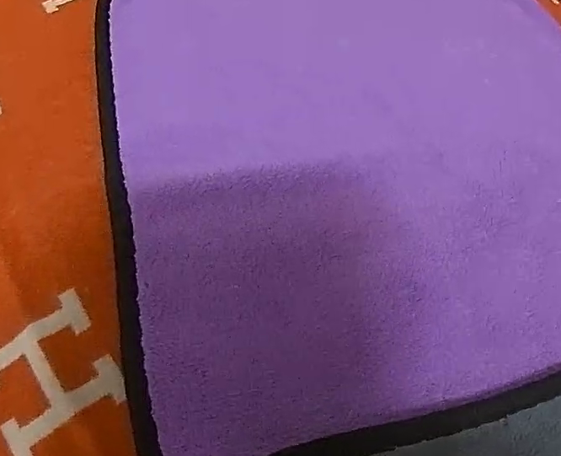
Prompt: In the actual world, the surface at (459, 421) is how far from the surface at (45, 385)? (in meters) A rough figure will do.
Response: 0.13

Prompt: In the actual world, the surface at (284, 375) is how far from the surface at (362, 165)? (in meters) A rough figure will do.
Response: 0.09

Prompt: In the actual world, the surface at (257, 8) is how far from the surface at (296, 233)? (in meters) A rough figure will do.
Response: 0.14

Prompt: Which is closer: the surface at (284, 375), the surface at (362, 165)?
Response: surface at (284, 375)

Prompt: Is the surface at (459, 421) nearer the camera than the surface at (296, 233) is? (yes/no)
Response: yes

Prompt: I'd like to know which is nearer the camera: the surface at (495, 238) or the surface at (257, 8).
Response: surface at (495, 238)

